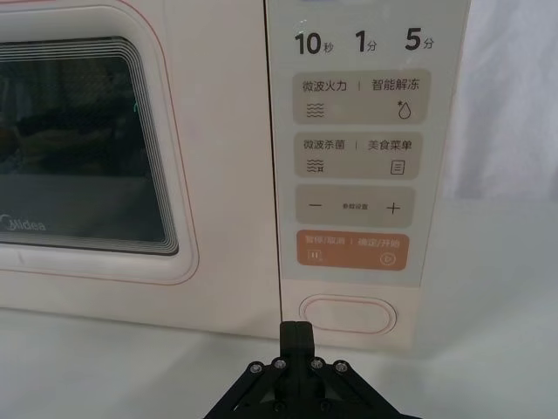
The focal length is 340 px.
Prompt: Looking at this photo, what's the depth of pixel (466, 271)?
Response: In this image, the depth of pixel (466, 271) is roughly 30.3 cm.

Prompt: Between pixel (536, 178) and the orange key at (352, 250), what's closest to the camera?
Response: Looking at pixel (536, 178) and the orange key at (352, 250), the camera sits closer to the orange key at (352, 250).

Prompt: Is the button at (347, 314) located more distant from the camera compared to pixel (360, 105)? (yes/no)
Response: Yes.

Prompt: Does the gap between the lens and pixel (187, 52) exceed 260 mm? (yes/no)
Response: No.

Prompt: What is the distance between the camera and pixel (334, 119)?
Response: The camera is separated from pixel (334, 119) by 15.6 cm.

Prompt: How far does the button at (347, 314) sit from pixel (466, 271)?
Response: The 3D distance between pixel (466, 271) and the button at (347, 314) comes to 15.9 cm.

